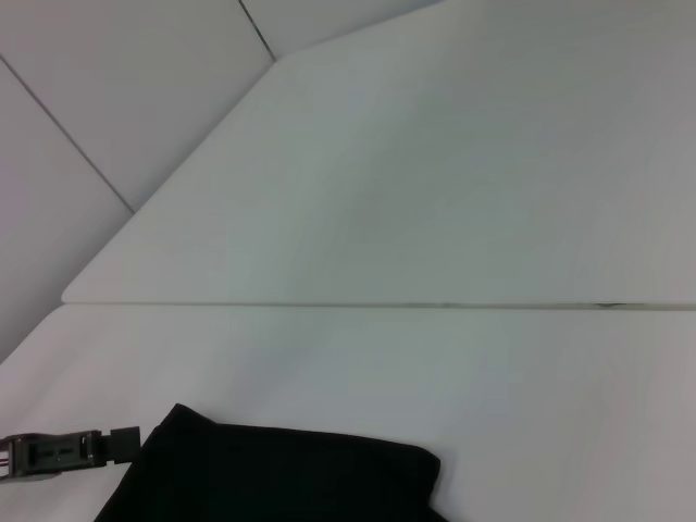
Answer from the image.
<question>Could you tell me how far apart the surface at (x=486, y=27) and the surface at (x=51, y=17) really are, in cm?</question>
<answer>57.0</answer>
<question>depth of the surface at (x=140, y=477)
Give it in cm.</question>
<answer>49.0</answer>
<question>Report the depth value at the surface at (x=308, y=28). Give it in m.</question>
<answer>1.109</answer>
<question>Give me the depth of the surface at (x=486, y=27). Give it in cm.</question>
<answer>83.2</answer>
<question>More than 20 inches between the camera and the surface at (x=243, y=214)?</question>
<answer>yep</answer>
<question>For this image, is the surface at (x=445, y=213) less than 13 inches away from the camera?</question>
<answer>nope</answer>
